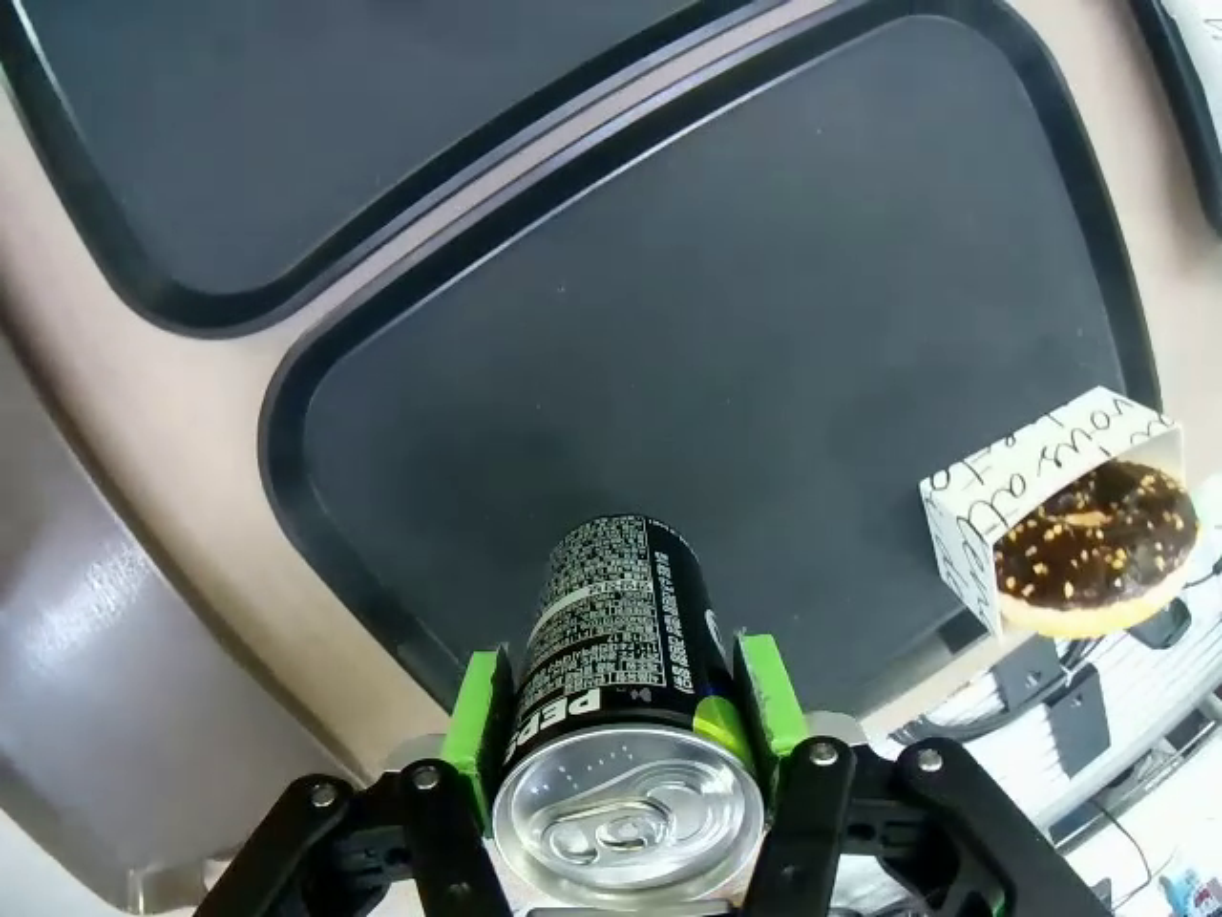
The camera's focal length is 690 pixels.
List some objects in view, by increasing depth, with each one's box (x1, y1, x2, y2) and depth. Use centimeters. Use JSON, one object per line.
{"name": "chocolate donut", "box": [995, 460, 1199, 636], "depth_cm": 19.0}
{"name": "black tray", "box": [0, 0, 750, 336], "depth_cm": 19.4}
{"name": "black tray", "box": [262, 0, 1159, 713], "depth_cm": 22.5}
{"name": "white paper box", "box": [920, 388, 1184, 636], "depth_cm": 23.5}
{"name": "metal sink", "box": [0, 336, 348, 913], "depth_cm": 28.1}

